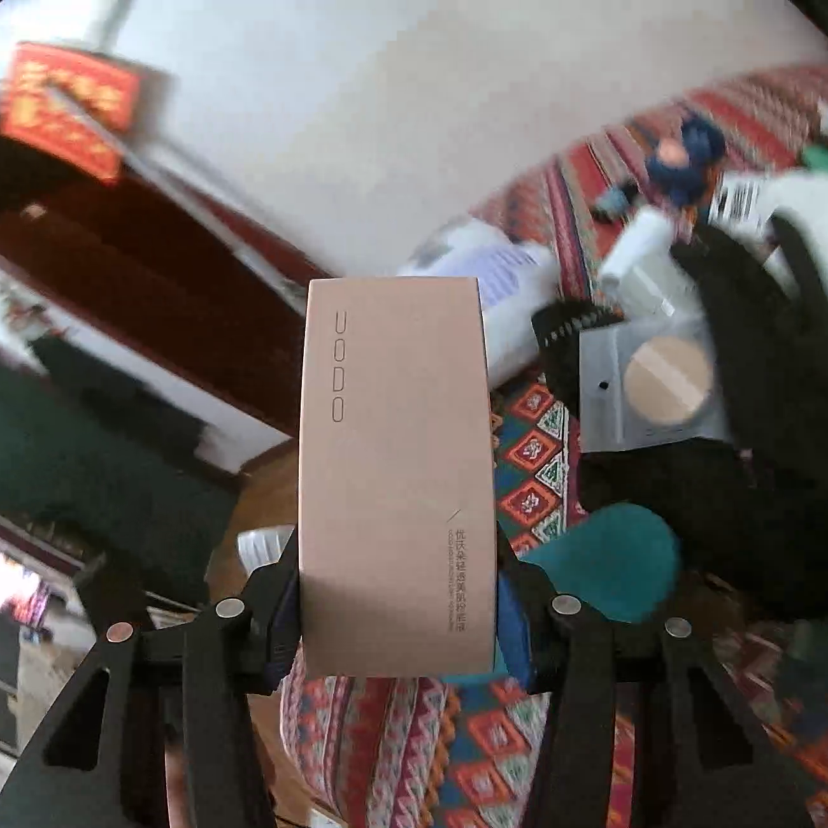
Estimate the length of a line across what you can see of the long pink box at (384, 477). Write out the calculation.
Physical size ≈ 5.0 cm
Edge pixels: (299, 478), (492, 476)
Size in pixels = √((492 - 299)² + (478 - 476)²) = 193 px
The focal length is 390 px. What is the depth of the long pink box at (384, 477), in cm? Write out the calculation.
Distance = focal length · physical size / size in pixels = 390 · 5.0 / 193 = 10.1 cm
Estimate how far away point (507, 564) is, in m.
0.095
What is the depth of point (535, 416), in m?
0.258
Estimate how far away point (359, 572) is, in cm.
9.4
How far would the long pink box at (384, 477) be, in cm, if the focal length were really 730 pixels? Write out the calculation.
Distance = focal length · physical size / size in pixels = 730 · 5.0 / 193 = 18.9 cm
